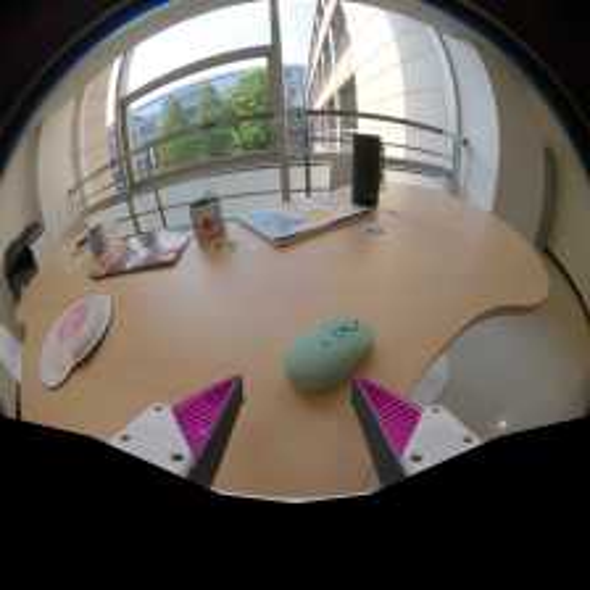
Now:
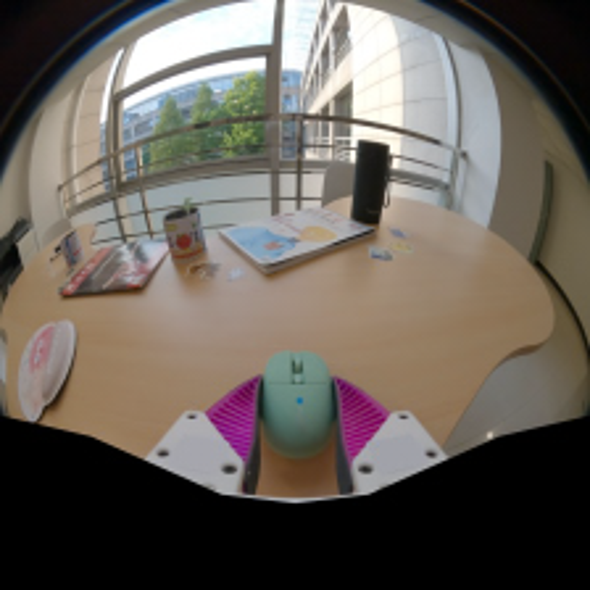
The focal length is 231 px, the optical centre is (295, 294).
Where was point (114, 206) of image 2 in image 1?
[129, 206]
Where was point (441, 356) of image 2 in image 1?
[423, 304]
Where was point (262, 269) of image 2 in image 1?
[273, 243]
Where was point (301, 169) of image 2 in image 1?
[309, 162]
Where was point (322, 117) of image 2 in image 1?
[326, 112]
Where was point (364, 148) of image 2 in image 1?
[358, 141]
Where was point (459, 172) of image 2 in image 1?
[462, 159]
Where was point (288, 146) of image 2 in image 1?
[296, 140]
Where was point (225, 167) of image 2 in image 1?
[235, 163]
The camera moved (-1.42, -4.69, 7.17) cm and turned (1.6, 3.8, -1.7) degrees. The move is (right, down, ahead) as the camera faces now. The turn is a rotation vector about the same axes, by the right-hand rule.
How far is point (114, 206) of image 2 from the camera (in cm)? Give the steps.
Match in image 1: (129, 206)
Lens distortion: too large to triangulate
Depth ≈ 154.2 cm
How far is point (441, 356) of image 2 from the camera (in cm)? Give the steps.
Match in image 1: (423, 304)
Lens distortion: too large to triangulate
Depth ≈ 22.6 cm
